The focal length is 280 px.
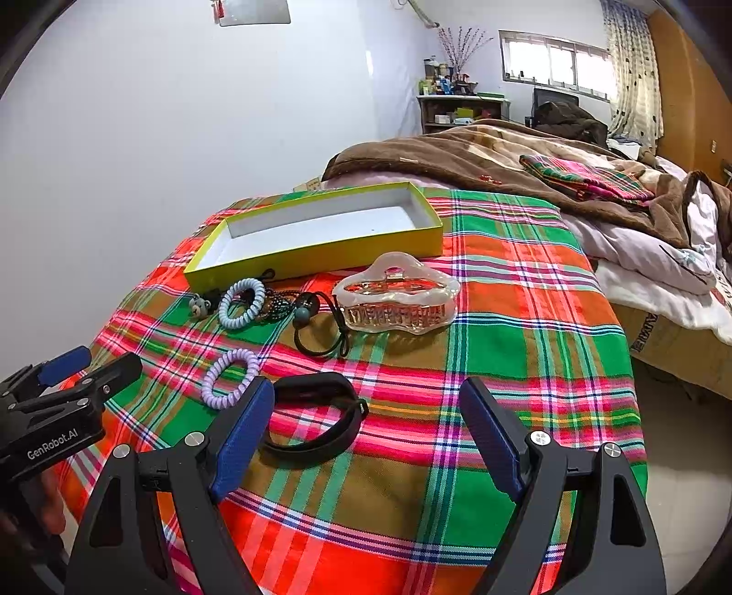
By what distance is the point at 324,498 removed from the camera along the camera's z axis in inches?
4.84

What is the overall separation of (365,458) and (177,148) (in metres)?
1.078

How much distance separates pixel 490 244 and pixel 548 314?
11.4 centimetres

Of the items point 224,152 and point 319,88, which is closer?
point 224,152

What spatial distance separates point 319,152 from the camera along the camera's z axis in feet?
4.198

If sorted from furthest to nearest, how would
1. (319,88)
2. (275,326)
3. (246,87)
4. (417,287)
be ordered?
(319,88), (246,87), (275,326), (417,287)

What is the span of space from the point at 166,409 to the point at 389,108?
81.94 inches

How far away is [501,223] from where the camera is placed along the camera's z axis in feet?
1.030

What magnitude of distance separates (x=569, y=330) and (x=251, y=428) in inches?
8.63

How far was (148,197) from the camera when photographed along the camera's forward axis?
691mm

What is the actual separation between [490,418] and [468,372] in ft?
0.300

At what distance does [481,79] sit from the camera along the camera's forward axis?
1.719 meters

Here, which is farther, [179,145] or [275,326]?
[179,145]

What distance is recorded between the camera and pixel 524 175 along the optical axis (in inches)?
22.03

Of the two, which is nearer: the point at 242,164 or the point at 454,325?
the point at 454,325

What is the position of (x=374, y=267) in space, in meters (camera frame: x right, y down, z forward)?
(0.008, -0.031, 0.214)

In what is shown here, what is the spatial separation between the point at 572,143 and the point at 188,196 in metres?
1.942

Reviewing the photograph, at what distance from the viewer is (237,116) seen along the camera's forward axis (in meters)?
0.846

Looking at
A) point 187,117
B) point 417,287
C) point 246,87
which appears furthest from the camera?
point 246,87

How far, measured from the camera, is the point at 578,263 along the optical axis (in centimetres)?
23.5

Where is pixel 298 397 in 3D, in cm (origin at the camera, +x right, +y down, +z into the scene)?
(-4.2, 5.9, 17.5)

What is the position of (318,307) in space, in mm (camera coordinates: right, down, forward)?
(-37, 0, 234)

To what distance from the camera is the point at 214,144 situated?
2.705 ft
